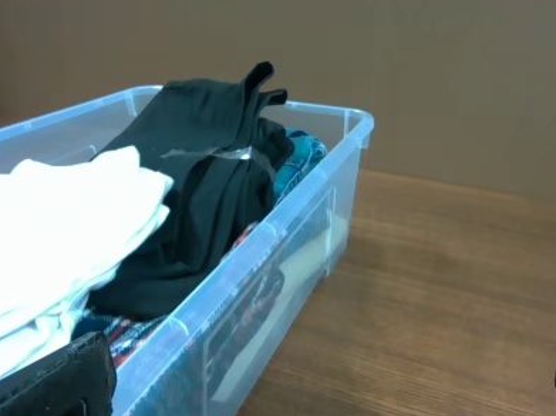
Input: Looking through the wrist camera, do I go up or down to face the container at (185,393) head-on? Answer in a sentence.
Output: Camera frame says down.
Input: How far away along the pointing direction is the container from the gripper fingertips? [cm] Tell me briefly.
Output: 7.8 cm along the approach axis.
Input: In this wrist-cam shot, is the white garment at (4,259) right of the fingers? Yes or no?
Output: No
Input: Given the gripper's current pointing direction, how far ahead of the fingertips is the black garment at (198,119)? [cm] Tell me briefly.
Output: Roughly 33.3 cm ahead of the tips.
Input: Left or right: which way must the jaws travel to line up with the black garment at (198,119)? Answer in a sentence.
Output: The answer is left.
Input: To grab the container, do I steer left or right? Tell me briefly.
Output: Left, as far as I can tell.
Input: What distance along the pointing axis separates the jaws from the white garment at (4,259)? [cm] Answer in a sentence.
Output: It's 13.1 cm.
